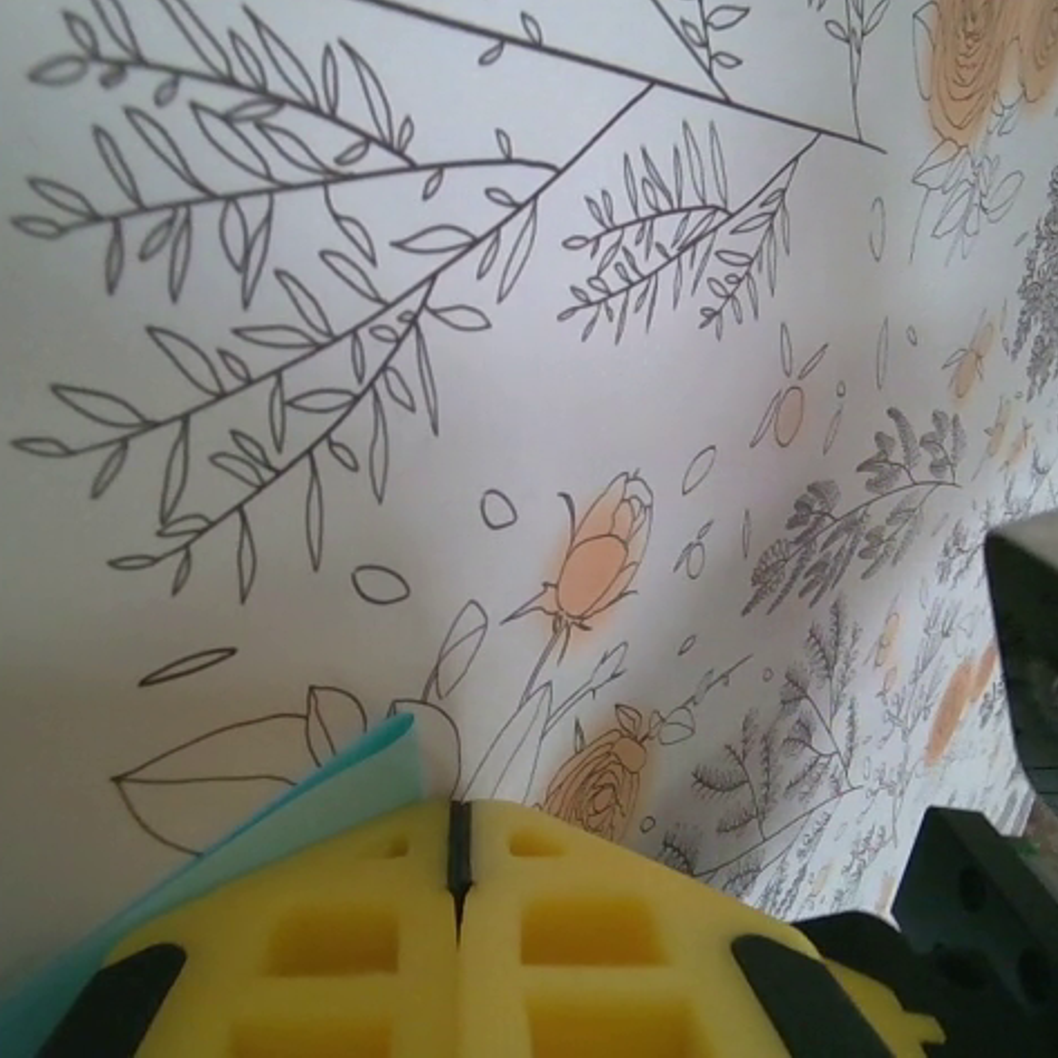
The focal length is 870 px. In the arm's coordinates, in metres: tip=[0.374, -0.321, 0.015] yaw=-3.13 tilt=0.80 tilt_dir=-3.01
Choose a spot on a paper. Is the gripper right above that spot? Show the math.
Paper: at (276, 846)
Going straight down, the gripper lands at: (442, 832)
Error right in the picture ≈ -0.021 m
Error up in the picture ≈ 0.011 m
Picture right, in the arm's axes = (cos(yaw), sin(yaw)) = (cos(-3.13), sin(-3.13)) = (-1.000, -0.012)
Picture up, in the arm's axes = (-sin(yaw), cos(yaw)) = (0.012, -1.000)
Move = error right * picture right + error up * picture up = -0.021 * (-1.000, -0.012) + 0.011 * (0.012, -1.000) = (0.021, -0.011) m
Target = tip + move = (0.374, -0.321) + (0.021, -0.011) = (0.395, -0.332) m
Distance to move = sqrt(0.021^2 + (-0.011)^2) = 0.024 m
Lined up (within 0.02 m)? 0.024 >= 0.02, so no
